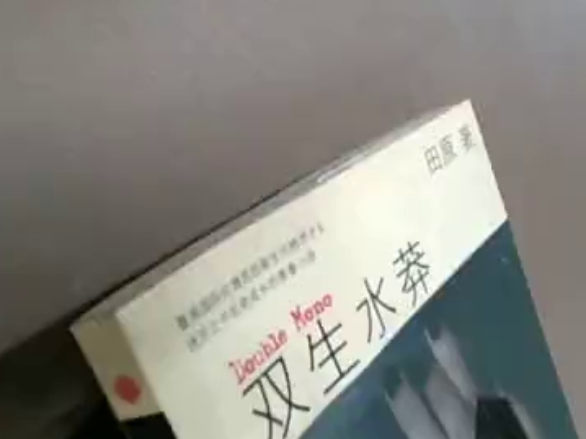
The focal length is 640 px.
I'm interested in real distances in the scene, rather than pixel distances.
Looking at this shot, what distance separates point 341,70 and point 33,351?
0.420 ft

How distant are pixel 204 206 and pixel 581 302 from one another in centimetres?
20.8

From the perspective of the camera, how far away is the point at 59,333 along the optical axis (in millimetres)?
151

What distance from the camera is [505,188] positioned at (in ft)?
0.88

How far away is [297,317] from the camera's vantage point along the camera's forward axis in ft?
0.51

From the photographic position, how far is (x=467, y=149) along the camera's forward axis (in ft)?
0.74

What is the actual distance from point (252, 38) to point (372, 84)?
52 millimetres

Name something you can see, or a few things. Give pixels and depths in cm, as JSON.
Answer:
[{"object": "book", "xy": [358, 345], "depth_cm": 16.9}]

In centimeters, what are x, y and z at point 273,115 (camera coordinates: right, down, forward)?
(-0.6, -3.2, 19.5)

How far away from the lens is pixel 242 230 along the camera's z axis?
0.485ft

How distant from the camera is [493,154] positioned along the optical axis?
26.4 centimetres

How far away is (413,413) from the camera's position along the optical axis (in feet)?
0.60

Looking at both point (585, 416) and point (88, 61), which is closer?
point (88, 61)

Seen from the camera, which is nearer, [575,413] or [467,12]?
[467,12]

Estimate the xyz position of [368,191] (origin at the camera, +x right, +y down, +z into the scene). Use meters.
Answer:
(0.022, -0.008, 0.182)

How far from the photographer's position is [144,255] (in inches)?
6.52

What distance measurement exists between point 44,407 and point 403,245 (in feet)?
0.34

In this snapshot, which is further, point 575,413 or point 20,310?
point 575,413
